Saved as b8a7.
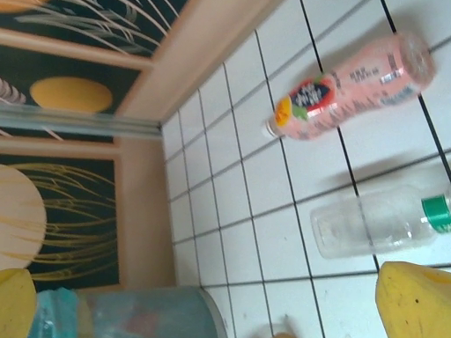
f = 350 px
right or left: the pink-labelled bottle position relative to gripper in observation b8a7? right
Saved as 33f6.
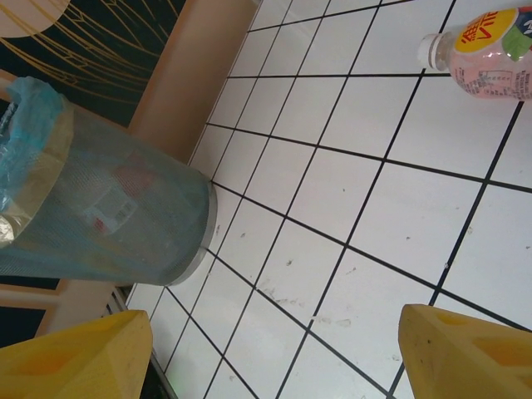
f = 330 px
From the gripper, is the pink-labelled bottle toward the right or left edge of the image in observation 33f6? right
